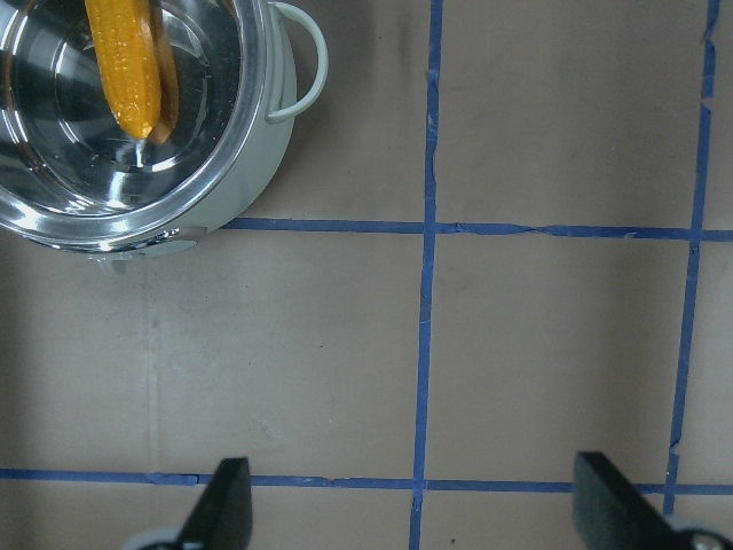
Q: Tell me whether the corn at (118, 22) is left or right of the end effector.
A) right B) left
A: B
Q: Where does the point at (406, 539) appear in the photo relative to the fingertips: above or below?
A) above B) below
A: B
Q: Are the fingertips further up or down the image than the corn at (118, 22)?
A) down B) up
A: A
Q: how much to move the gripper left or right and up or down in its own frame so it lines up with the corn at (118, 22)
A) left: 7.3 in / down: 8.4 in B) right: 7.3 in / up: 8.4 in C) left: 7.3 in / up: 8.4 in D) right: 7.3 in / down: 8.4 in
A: C
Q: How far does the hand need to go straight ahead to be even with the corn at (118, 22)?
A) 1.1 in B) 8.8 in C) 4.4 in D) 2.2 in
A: B
